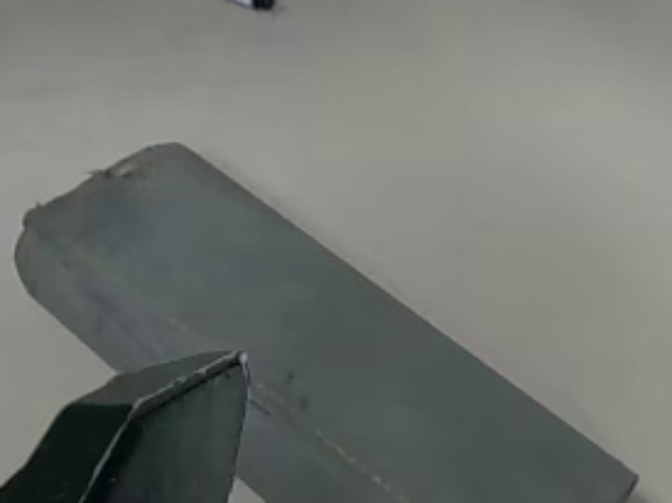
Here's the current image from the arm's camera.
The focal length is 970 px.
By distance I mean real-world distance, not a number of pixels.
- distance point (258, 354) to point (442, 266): 7.2 cm
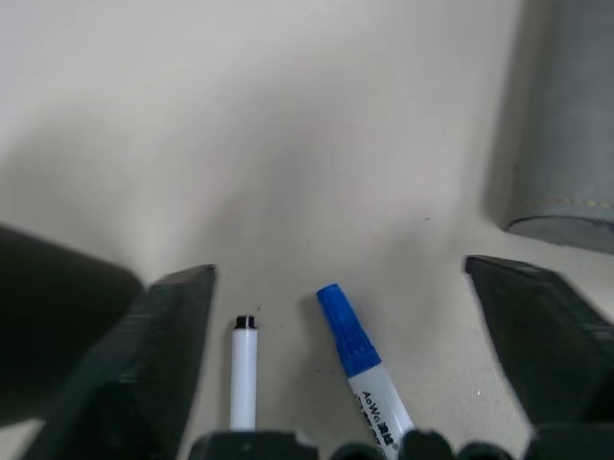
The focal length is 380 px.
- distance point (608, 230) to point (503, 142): 5.2 cm
